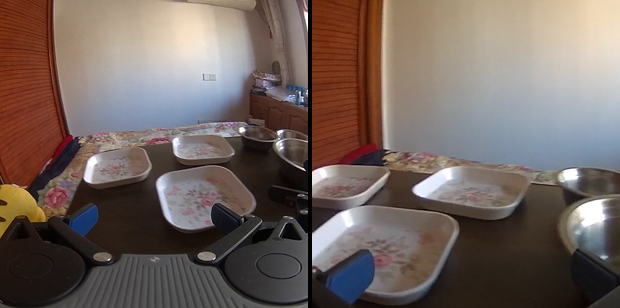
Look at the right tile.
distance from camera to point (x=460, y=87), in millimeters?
2166 millimeters

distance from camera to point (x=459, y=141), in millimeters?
2255 millimeters

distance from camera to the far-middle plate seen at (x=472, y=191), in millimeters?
413 millimeters

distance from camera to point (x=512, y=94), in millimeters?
2066 millimeters

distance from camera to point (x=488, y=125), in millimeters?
2165 millimeters

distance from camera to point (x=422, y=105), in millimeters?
2283 millimeters

